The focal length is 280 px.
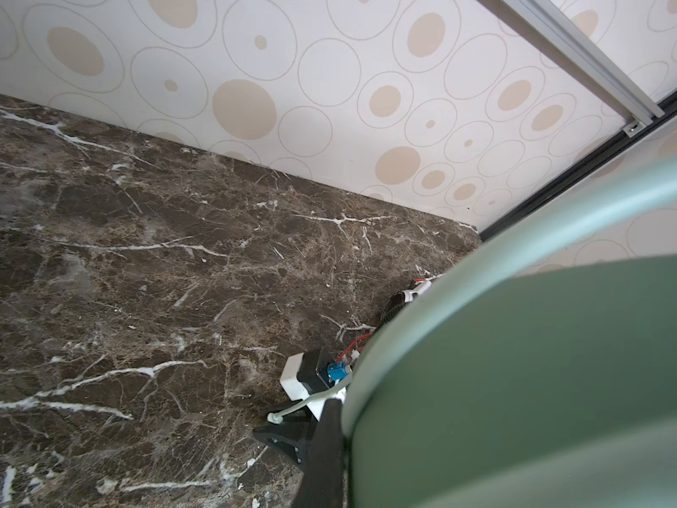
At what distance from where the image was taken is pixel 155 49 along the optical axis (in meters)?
0.414

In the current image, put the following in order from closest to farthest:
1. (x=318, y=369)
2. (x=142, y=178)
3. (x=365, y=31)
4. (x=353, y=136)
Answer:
(x=318, y=369) < (x=365, y=31) < (x=142, y=178) < (x=353, y=136)

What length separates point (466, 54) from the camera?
461 mm

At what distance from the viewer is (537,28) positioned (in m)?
0.400

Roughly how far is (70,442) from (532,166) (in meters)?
0.931

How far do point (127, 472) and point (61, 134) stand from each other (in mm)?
445

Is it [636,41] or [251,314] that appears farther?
[636,41]

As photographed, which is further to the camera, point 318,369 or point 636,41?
point 636,41

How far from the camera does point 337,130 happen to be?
0.556 meters

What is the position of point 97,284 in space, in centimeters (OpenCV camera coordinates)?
(-30.2, 3.6, 37.0)

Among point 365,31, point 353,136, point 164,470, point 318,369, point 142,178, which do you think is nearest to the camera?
point 318,369

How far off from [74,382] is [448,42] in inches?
25.59

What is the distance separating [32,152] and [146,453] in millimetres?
407

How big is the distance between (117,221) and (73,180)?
0.266ft

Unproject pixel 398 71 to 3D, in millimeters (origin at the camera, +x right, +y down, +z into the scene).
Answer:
(103, -288, 475)

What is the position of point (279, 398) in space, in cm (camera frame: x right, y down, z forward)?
(-8.1, 18.7, 39.7)

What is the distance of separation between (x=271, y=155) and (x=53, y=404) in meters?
0.461

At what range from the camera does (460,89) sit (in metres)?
0.511

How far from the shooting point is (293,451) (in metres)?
0.325

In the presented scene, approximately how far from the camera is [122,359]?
0.344 meters

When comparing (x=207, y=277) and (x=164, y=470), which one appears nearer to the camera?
(x=164, y=470)

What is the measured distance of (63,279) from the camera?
0.357m

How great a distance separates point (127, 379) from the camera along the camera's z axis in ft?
1.106
